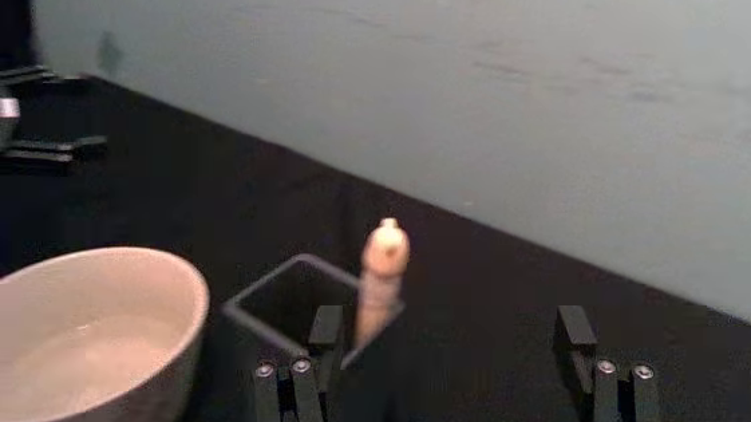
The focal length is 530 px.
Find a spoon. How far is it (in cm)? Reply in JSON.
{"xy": [384, 276], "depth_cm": 21.6}
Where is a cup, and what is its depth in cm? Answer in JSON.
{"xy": [94, 340], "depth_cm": 33.4}
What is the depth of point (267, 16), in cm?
60.5
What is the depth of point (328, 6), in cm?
55.3
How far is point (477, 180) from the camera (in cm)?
53.1
